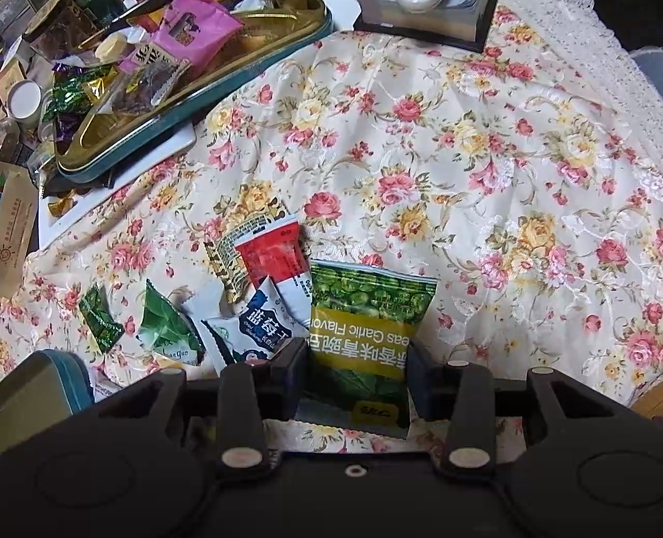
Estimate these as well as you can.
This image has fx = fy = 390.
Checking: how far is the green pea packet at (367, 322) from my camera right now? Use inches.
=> 5.3 inches
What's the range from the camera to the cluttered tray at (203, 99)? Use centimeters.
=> 30.7 centimeters
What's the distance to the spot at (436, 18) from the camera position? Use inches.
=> 11.1 inches
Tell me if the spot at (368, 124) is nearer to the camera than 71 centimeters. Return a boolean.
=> true
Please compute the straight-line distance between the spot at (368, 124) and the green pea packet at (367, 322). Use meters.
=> 0.210 meters
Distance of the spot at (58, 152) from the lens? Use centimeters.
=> 29.7 centimeters
